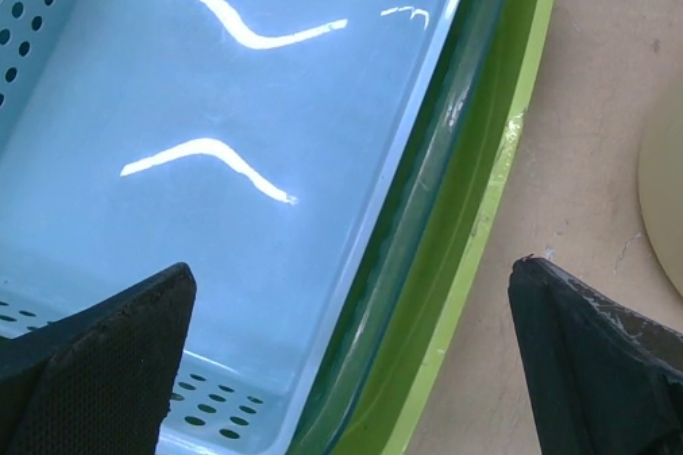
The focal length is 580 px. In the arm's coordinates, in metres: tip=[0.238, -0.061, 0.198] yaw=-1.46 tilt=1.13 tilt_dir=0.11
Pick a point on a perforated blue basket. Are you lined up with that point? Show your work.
Perforated blue basket: at (138, 104)
Where the gripper would land, going straight down: (369, 302)
Gap right in the image ≈ -0.130 m
Gap up in the image ≈ 0.109 m
Image right, in the arm's axes = (cos(yaw), sin(yaw)) = (cos(-1.46), sin(-1.46)) = (0.111, -0.994)
Image up, in the arm's axes = (-sin(yaw), cos(yaw)) = (0.994, 0.111)
Move = gap right * image right + gap up * image up = -0.130 * (0.111, -0.994) + 0.109 * (0.994, 0.111) = (0.094, 0.141) m
New position = tip + move = (0.238, -0.061) + (0.094, 0.141) = (0.332, 0.080) m
Length of the move = sqrt(0.094^2 + 0.141^2) = 0.169 m
Lined up (within 0.02 m)? 0.169 >= 0.02, so no
